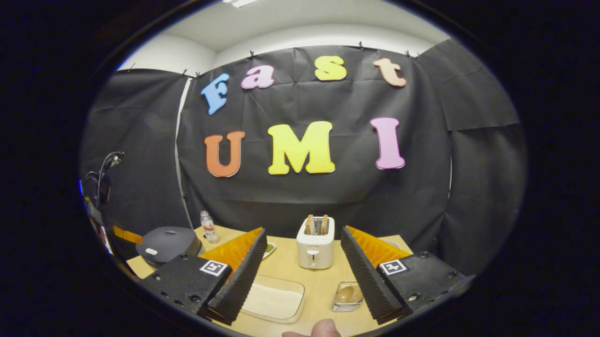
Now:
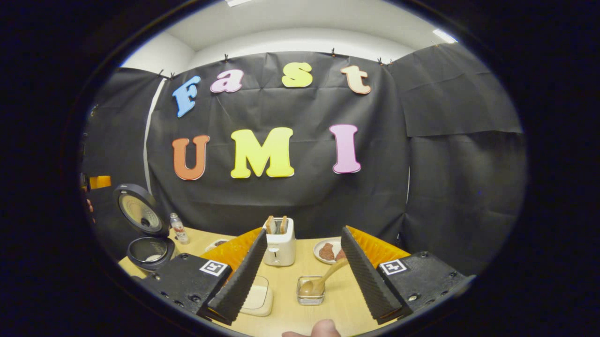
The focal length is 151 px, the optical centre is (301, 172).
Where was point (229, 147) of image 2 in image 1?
[266, 143]
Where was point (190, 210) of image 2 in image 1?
[223, 208]
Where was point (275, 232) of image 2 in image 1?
[315, 232]
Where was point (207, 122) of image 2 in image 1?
[241, 118]
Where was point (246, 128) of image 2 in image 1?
[283, 123]
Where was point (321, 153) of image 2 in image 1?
[363, 148]
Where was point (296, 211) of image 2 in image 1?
[338, 209]
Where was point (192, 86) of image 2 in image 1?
[221, 83]
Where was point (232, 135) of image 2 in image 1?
[269, 131]
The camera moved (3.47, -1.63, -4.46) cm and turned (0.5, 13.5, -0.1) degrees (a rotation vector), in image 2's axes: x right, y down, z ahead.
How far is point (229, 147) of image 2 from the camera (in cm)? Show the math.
In image 1: (266, 143)
Lens distortion: too large to triangulate
Estimated depth ≈ 79.6 cm
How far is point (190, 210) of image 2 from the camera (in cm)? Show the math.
In image 1: (223, 208)
Lens distortion: too large to triangulate
Estimated depth ≈ 75.5 cm
